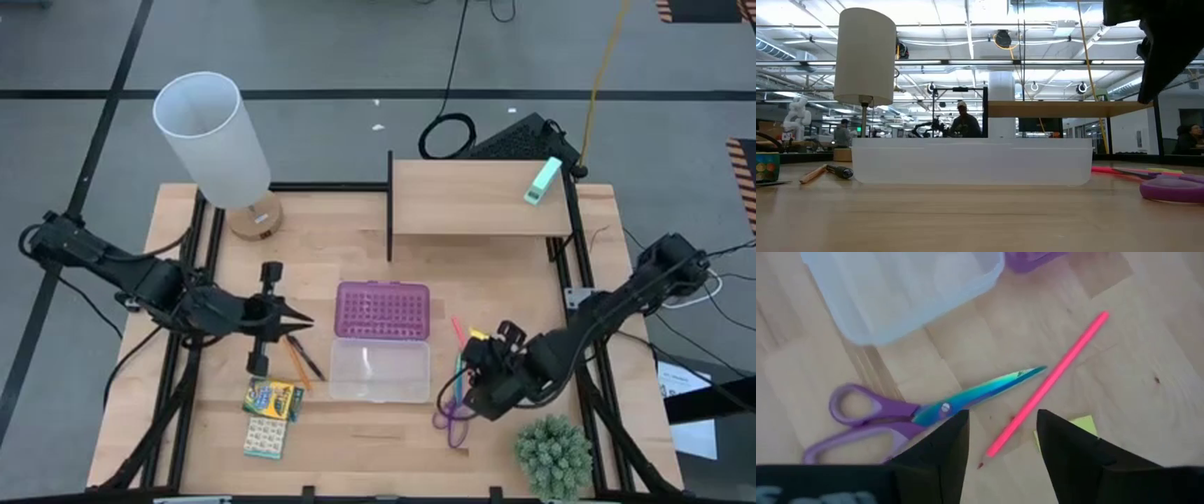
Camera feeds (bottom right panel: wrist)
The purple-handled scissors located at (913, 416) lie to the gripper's left.
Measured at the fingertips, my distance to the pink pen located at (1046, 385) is 4 inches.
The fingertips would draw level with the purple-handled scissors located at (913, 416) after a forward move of 3 inches.
